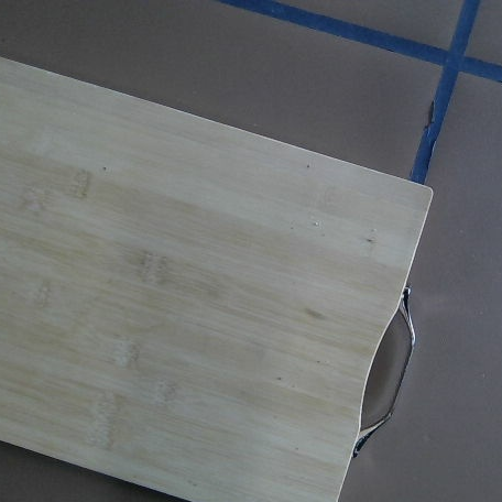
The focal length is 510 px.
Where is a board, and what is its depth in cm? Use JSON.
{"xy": [188, 277], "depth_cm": 33.2}
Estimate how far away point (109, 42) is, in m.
0.342
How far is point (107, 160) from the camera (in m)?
0.332
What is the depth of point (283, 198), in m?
0.330
